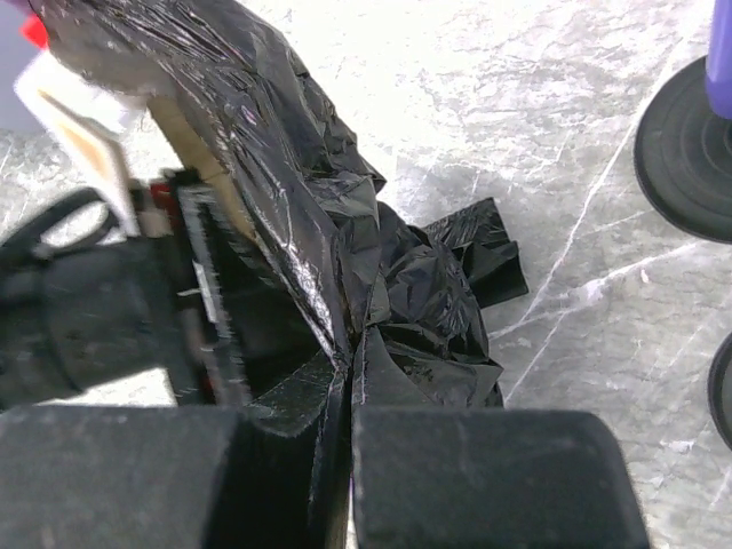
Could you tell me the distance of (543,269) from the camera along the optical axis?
11.89 inches

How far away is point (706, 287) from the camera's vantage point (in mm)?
264

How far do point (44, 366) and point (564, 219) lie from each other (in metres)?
0.290

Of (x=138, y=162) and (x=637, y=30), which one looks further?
(x=138, y=162)

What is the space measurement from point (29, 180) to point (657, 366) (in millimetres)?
684

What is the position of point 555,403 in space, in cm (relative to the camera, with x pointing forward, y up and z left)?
(29.6, -8.7, -11.9)

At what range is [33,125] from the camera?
529mm

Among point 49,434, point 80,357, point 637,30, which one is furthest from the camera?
point 637,30

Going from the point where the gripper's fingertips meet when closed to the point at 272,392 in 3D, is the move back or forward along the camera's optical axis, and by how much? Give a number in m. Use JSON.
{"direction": "back", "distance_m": 0.063}

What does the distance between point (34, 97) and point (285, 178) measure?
9.1 centimetres

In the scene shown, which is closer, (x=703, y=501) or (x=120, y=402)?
(x=703, y=501)

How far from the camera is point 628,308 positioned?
28.1 centimetres

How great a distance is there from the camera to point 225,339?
6.29 inches

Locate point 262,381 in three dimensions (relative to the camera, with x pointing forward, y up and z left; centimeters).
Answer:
(17.0, -4.1, 4.2)

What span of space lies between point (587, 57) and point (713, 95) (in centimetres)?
10.2

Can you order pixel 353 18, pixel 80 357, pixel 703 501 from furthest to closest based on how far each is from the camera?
pixel 353 18, pixel 703 501, pixel 80 357

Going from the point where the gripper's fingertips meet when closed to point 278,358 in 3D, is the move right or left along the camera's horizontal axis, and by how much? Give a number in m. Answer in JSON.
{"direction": "left", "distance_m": 0.032}

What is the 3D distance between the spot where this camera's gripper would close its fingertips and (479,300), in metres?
0.182

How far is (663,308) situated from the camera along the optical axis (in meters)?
0.273

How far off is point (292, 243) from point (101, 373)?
11.2 cm

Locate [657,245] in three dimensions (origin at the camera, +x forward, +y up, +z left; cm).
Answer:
(27.6, 1.7, -17.5)

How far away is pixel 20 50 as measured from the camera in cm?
45.2

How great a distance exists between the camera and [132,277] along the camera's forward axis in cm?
16.6

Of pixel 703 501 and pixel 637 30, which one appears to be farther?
pixel 637 30

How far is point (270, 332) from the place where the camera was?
0.562 feet

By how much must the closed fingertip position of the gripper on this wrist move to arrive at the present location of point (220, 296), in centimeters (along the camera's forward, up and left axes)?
(1.1, 1.0, 5.0)

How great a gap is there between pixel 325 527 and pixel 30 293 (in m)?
0.150
